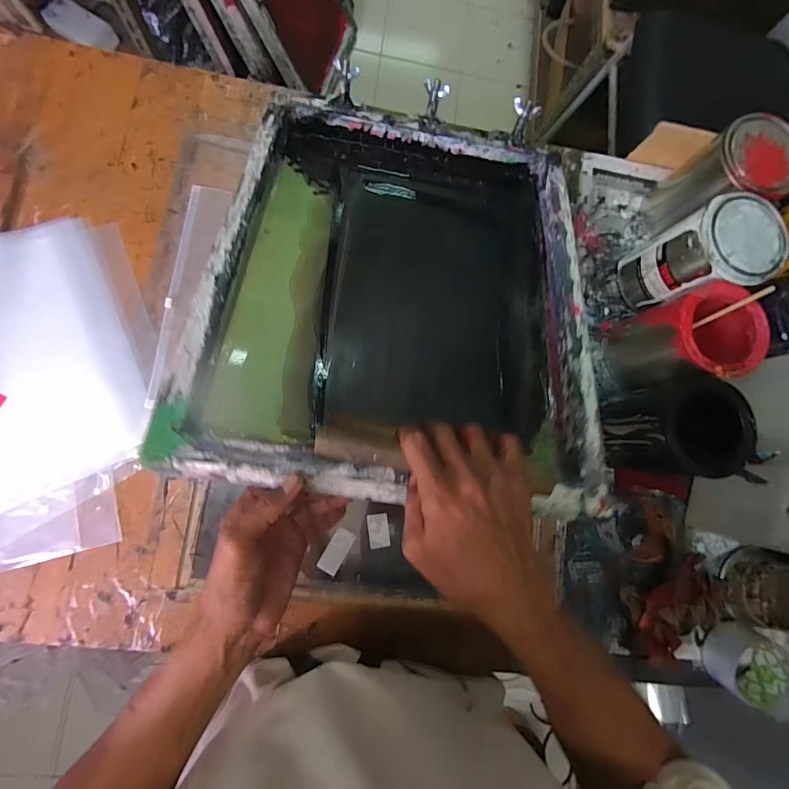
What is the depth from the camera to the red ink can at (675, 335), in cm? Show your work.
Edge pixels: (601, 343), (769, 326)
Real size parallel to the image plane ≈ 22.2 cm
Apparent size = √((769 - 601)² + (343 - 326)²) = 169 px
Focal length ≈ 410 px
Distance from the camera = focal length · real size / apparent size = 410 · 22.2 / 169 = 53.9 cm
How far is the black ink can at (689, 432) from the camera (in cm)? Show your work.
Edge pixels: (601, 425), (756, 425)
Real size parallel to the image plane ≈ 19.7 cm
Apparent size = 756 - 601 = 155 px
Distance from the camera = focal length · real size / apparent size = 410 · 19.7 / 155 = 52.1 cm
